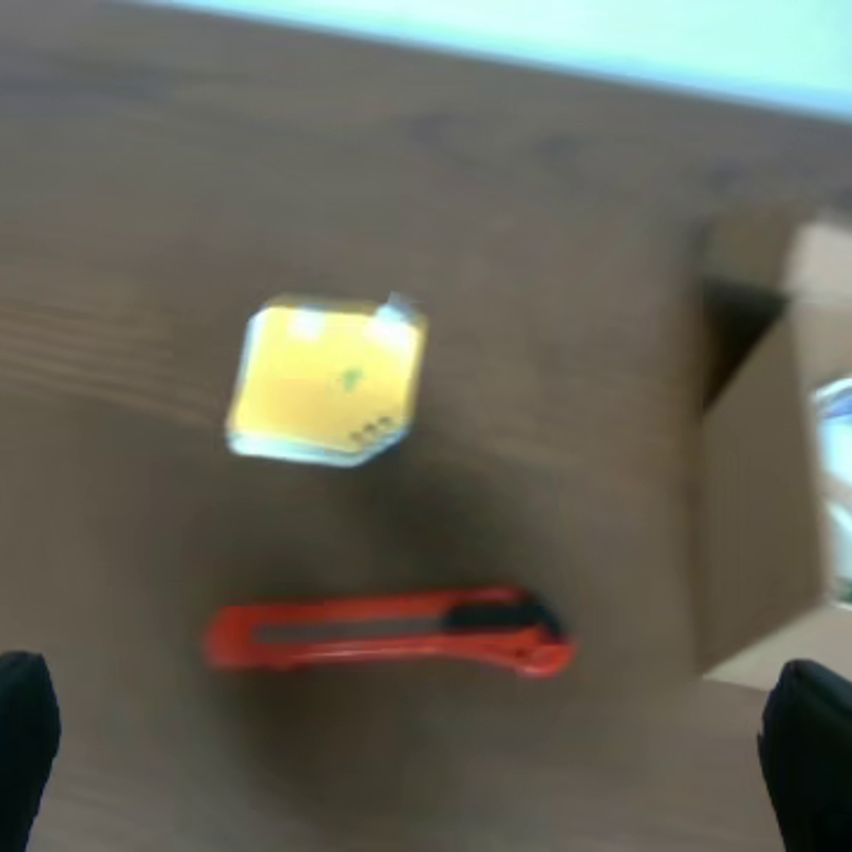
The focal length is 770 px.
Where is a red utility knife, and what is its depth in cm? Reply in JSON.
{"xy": [491, 625], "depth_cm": 31.7}
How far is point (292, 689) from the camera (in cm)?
30.6
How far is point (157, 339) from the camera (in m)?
0.389
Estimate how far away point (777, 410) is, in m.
0.318
